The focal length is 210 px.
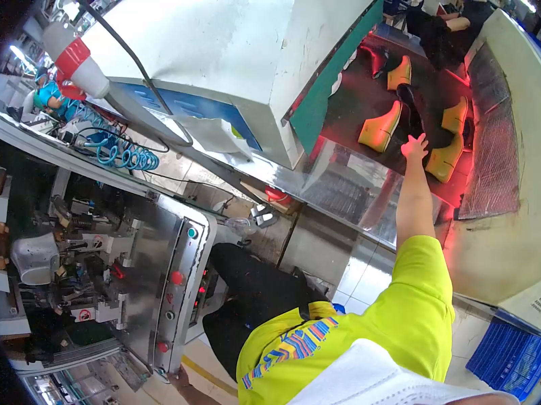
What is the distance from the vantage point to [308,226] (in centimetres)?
134.4

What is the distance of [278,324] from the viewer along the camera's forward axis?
44.1 cm

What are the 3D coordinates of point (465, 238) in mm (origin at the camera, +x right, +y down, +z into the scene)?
(573, 106, 403)

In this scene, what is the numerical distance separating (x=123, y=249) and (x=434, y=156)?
1270mm

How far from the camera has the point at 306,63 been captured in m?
0.363

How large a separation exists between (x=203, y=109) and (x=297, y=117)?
0.298 meters

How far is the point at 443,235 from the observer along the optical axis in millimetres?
544

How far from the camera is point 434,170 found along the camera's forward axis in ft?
1.823

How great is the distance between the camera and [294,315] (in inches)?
17.78

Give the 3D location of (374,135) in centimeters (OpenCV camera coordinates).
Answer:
(35.4, -23.5, 62.7)

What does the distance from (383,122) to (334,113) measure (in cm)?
19.3

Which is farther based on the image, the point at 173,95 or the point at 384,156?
the point at 384,156

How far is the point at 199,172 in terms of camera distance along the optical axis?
1752 millimetres

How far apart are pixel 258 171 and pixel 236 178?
14.9cm

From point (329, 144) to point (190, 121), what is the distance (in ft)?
2.203

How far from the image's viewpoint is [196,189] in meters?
1.593

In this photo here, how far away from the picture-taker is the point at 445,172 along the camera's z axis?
1.776ft

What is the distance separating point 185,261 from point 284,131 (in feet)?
1.473

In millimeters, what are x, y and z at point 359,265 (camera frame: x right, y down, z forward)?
(592, 426, 1261)
